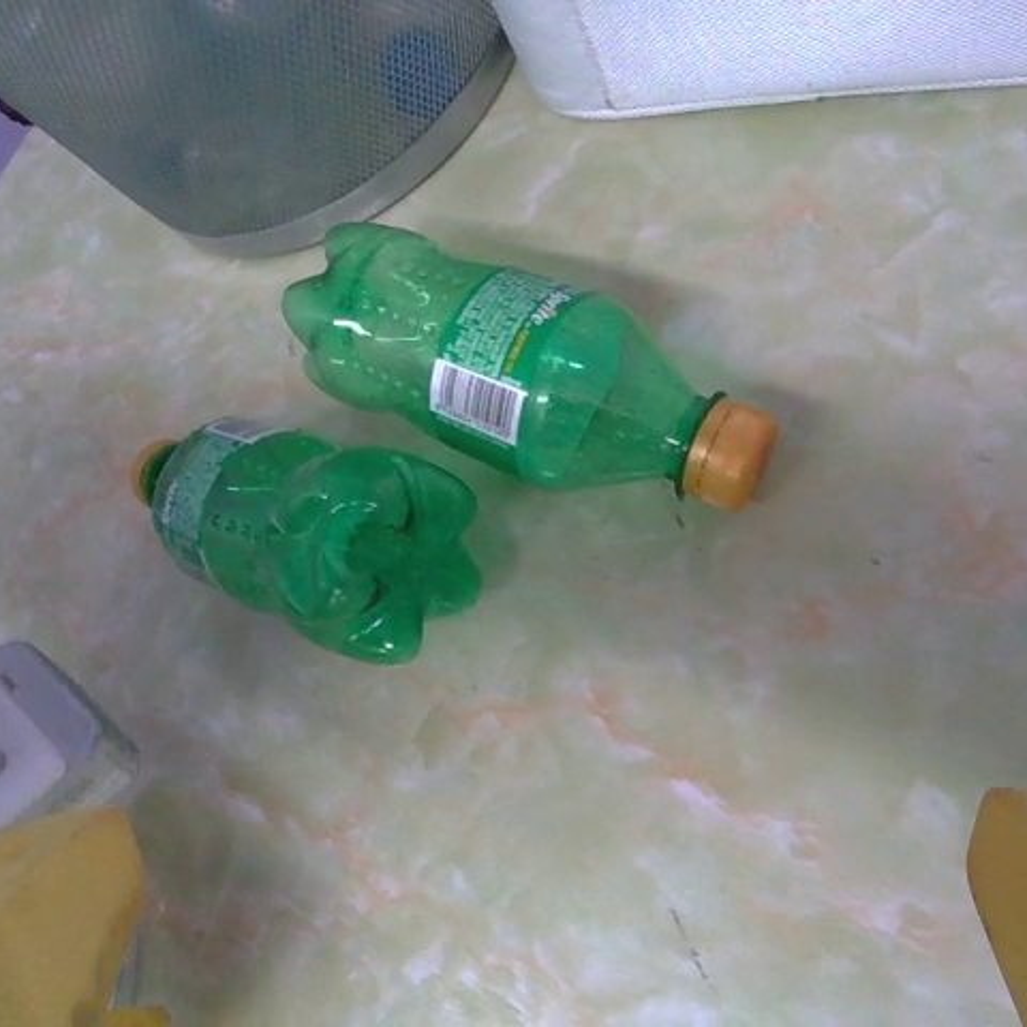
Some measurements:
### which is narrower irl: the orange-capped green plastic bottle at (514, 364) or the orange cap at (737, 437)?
The orange cap.

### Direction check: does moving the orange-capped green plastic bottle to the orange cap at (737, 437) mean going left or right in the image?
Right.

